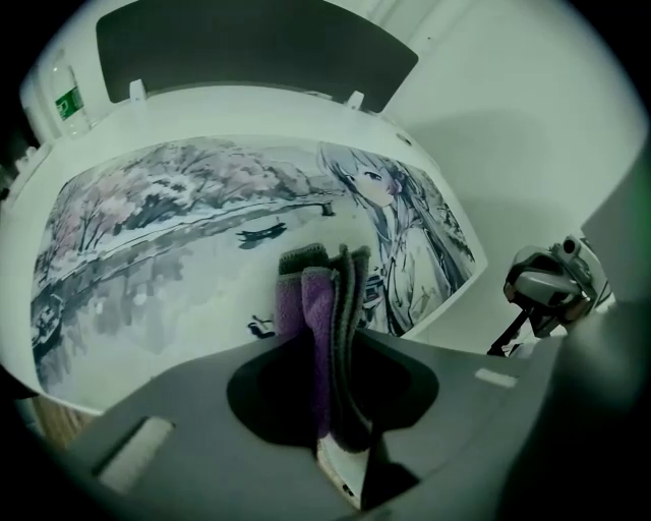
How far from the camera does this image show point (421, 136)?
1.551 ft

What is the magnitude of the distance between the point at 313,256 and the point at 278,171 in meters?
0.12

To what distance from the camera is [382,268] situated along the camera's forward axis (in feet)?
0.55

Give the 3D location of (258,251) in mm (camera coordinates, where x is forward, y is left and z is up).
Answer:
(124, 58, 4)

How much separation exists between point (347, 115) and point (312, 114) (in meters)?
0.13

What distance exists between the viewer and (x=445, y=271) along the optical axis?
0.714 ft

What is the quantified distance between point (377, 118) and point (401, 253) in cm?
53.9

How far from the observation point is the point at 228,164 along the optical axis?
14.2 centimetres

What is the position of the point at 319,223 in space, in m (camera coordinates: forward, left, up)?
(0.157, 0.007, 0.035)

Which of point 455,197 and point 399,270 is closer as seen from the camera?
point 399,270

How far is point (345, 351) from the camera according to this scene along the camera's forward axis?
0.08 meters

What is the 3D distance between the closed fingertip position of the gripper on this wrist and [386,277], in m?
0.09

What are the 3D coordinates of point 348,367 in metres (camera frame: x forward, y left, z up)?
(0.082, -0.013, -0.068)

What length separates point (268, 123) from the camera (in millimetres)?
194

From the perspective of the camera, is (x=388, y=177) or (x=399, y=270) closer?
(x=399, y=270)

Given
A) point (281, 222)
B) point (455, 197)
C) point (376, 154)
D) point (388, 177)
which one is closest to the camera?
point (281, 222)

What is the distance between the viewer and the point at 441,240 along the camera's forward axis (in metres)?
0.25

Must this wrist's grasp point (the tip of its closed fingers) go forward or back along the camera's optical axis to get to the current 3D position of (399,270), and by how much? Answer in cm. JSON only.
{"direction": "forward", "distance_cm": 6.7}

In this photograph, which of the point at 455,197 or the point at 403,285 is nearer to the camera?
the point at 403,285

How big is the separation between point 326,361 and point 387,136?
1.700 ft

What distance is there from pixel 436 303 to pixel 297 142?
309 mm

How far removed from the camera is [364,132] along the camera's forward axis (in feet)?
1.00

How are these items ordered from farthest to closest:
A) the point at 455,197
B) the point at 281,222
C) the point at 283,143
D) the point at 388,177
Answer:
1. the point at 455,197
2. the point at 388,177
3. the point at 283,143
4. the point at 281,222

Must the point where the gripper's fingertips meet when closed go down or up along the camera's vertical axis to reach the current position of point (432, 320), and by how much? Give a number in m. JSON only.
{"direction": "down", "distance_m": 0.031}

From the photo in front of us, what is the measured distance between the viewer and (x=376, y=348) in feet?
0.22

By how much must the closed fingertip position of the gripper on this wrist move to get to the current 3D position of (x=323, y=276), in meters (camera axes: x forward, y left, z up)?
(-0.014, 0.010, 0.041)

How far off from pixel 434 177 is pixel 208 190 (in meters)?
0.54
